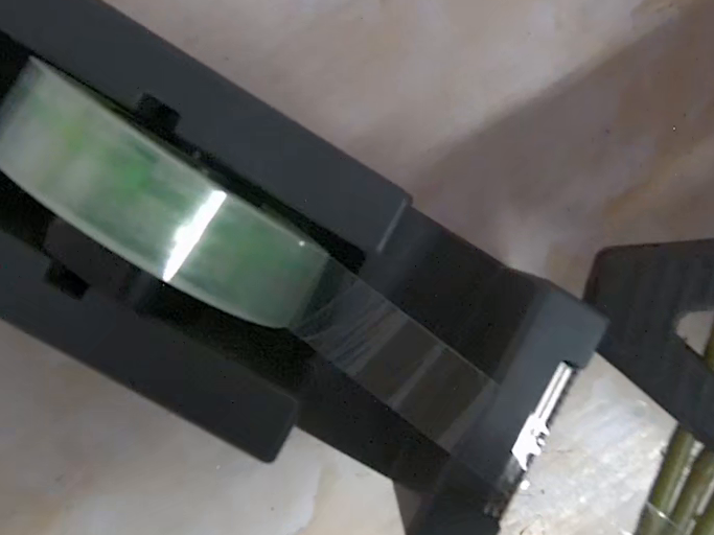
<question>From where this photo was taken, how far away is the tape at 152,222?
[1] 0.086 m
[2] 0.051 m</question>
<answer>1</answer>
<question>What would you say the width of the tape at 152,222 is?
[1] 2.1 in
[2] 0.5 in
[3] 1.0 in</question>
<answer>2</answer>
